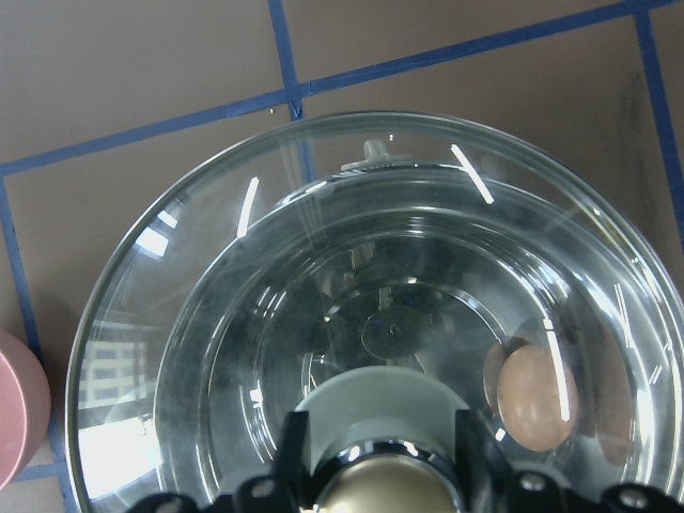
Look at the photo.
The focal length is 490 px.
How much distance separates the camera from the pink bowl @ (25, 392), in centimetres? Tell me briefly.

The pink bowl @ (25, 392) appears at a camera distance of 33.3 centimetres.

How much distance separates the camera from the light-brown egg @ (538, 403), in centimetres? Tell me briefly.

The light-brown egg @ (538, 403) appears at a camera distance of 25.9 centimetres.

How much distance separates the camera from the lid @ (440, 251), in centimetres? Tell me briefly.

The lid @ (440, 251) appears at a camera distance of 27.0 centimetres.

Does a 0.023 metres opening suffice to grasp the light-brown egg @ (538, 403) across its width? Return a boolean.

False

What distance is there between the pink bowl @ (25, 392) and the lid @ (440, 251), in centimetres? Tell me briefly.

A string stretched from the pink bowl @ (25, 392) to the lid @ (440, 251) would measure 29.3 centimetres.

